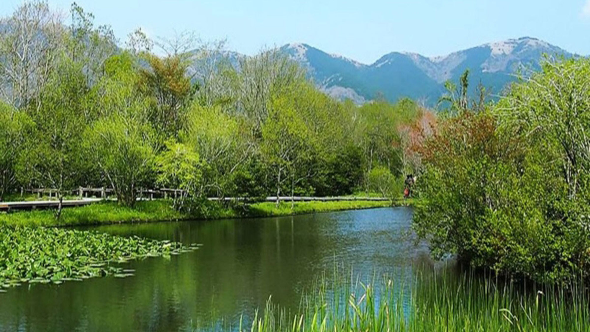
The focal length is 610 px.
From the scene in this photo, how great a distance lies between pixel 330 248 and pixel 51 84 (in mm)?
24087

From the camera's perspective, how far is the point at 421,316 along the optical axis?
10.4 meters

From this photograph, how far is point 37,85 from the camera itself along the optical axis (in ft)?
153

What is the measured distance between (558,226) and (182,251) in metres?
14.6

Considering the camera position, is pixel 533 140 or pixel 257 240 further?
pixel 257 240

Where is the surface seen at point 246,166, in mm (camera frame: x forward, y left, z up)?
(45812, 3663, -22)

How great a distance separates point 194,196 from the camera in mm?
40281

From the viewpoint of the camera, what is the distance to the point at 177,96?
46594 mm

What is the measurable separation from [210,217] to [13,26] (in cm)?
2225

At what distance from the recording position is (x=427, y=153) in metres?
24.1

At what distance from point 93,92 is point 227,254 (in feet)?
70.9

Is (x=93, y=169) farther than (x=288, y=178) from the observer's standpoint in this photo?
No

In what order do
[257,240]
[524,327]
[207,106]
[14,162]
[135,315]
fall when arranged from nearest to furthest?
1. [524,327]
2. [135,315]
3. [257,240]
4. [14,162]
5. [207,106]

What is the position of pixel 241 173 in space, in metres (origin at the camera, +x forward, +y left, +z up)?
(43.25, 3.79, -0.54)

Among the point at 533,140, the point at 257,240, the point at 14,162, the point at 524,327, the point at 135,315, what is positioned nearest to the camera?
the point at 524,327

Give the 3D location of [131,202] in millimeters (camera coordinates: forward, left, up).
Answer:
(38031, 10188, -2260)

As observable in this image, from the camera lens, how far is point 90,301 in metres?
15.6

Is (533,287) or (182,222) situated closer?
(533,287)

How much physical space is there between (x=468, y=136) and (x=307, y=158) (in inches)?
1269

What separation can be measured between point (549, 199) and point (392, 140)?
61.7 meters

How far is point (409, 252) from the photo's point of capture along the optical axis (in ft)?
83.1

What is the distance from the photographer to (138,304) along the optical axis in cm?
1558

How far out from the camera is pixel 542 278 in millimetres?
15578
